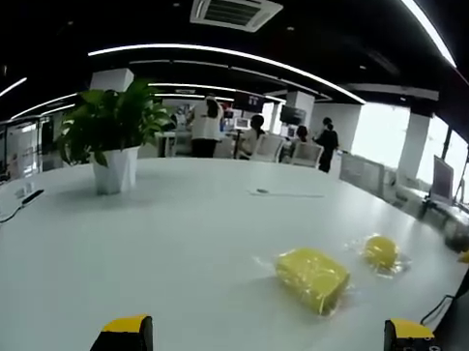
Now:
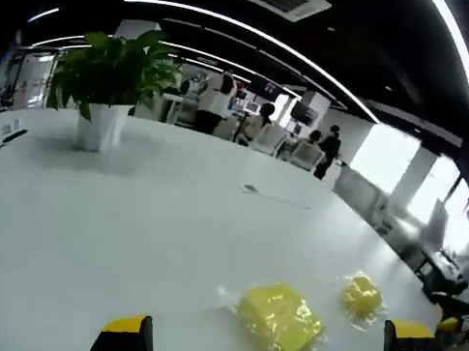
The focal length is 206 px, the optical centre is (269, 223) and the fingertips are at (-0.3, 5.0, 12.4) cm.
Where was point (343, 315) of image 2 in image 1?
[368, 268]
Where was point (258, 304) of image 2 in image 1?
[289, 265]
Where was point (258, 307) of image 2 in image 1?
[289, 266]
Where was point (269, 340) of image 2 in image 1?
[303, 287]
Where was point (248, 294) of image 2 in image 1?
[279, 260]
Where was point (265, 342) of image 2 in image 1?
[301, 290]
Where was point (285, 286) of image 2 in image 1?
[308, 249]
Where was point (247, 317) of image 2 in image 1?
[281, 273]
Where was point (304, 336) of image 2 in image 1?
[334, 282]
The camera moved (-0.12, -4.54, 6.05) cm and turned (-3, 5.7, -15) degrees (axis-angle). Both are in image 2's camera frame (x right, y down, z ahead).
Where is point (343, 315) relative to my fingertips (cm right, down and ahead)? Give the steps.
In image 1: (368, 268)
Lens distortion: too large to triangulate
Depth by eye ≈ 31.5 cm
Right of the camera ≈ 12.9 cm
Down from the camera ≈ 16.1 cm
From the fingertips = (right, down, depth) - fingertips = (12.9, 16.1, 31.5) - (-0.3, 5.0, 12.4) = (13.2, 11.1, 19.1) cm
Between the fingers? no
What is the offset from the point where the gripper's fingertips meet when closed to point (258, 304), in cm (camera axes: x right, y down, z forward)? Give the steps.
In image 1: (289, 265)
Lens distortion: too large to triangulate
Depth by eye ≈ 21.2 cm
Right of the camera ≈ -1.2 cm
Down from the camera ≈ 8.9 cm
From the fingertips = (right, down, depth) - fingertips = (-1.2, 8.9, 21.2) - (-0.3, 5.0, 12.4) = (-0.9, 3.9, 8.8) cm
Between the fingers? no
